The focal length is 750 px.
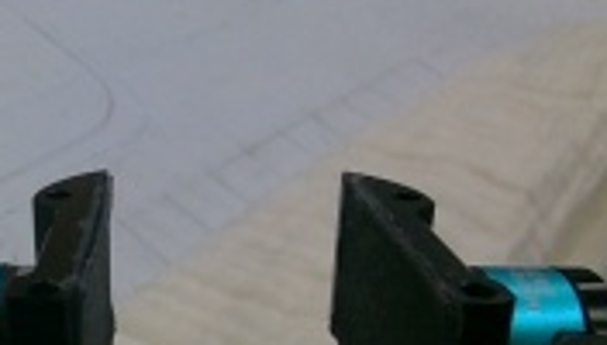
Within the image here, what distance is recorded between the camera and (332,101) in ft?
0.970

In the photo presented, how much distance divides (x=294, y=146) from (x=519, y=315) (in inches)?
7.33

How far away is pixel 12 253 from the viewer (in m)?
0.187

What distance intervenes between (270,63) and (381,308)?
0.221 metres

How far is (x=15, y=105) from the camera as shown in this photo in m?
0.233

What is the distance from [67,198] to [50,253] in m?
0.017

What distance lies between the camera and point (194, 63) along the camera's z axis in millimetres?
285

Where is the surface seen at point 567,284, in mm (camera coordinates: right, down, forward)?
(28, 12, 87)

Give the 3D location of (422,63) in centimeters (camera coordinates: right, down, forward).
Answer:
(4.9, -4.7, 34.3)

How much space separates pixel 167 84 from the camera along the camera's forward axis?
0.885ft

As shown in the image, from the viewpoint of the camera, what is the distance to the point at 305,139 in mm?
271

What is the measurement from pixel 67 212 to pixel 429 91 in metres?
0.248

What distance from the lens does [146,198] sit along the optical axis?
0.724 ft

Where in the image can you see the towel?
[270, 336]

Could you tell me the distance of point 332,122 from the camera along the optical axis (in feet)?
0.933
